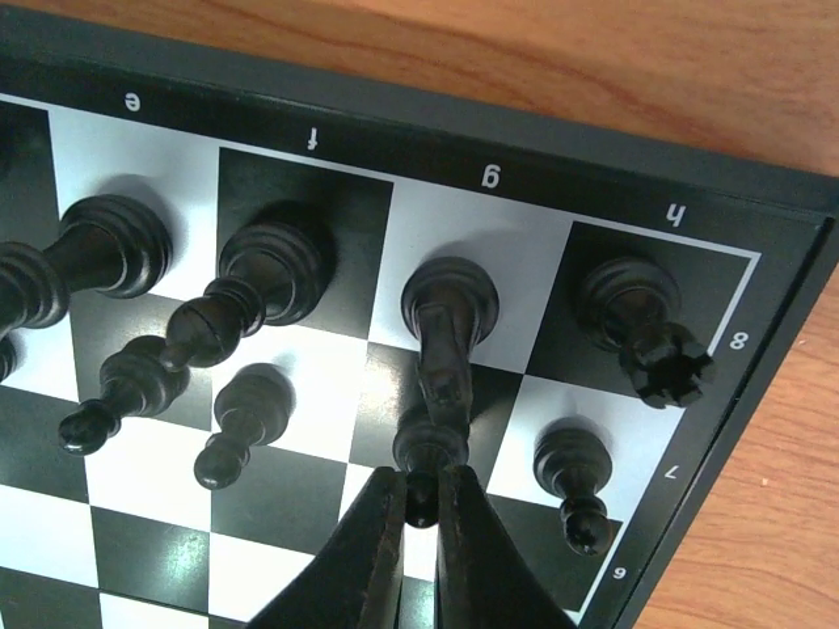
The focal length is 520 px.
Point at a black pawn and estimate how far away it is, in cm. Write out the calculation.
Location: (252, 406)
Opposite edges: (194, 470), (285, 379)
Apparent size = sqrt((285 - 194)**2 + (470 - 379)**2) = 129 px
True size ~ 2.5 cm
Depth = focal length * true size / apparent size = 520 * 2.5 / 129 = 10.1 cm
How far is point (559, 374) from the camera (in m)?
0.100
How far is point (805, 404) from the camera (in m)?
0.115
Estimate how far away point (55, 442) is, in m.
0.121
